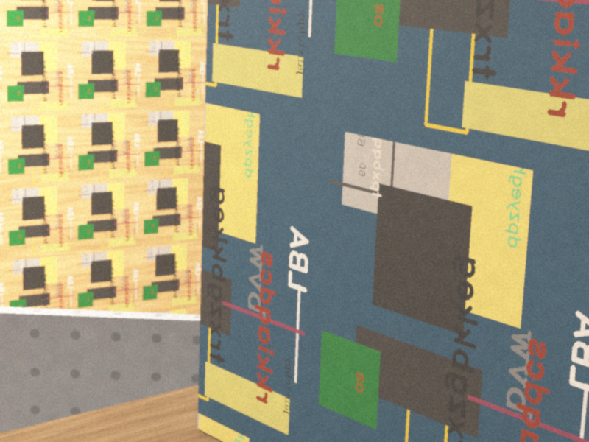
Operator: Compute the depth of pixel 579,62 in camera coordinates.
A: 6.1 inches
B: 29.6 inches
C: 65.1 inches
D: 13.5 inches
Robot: D: 13.5 inches
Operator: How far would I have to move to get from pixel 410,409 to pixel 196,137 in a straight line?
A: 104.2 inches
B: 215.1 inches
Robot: A: 104.2 inches
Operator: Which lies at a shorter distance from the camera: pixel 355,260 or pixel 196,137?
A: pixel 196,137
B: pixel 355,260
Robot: B: pixel 355,260
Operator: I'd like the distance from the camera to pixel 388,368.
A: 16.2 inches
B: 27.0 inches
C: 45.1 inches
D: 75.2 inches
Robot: A: 16.2 inches
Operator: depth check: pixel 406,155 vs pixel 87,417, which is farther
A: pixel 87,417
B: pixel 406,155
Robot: A: pixel 87,417
